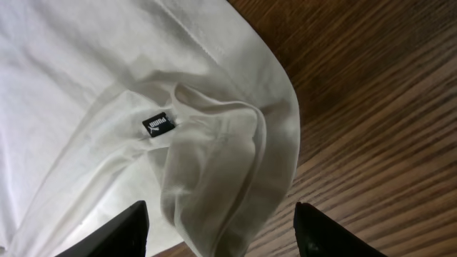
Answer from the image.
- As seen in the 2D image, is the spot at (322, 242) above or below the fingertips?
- Below.
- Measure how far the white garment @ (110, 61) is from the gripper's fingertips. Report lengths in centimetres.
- 12.6 centimetres.
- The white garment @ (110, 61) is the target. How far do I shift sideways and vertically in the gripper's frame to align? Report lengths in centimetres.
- 7.8 centimetres left and 4.7 centimetres up.
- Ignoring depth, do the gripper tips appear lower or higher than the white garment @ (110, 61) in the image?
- Lower.
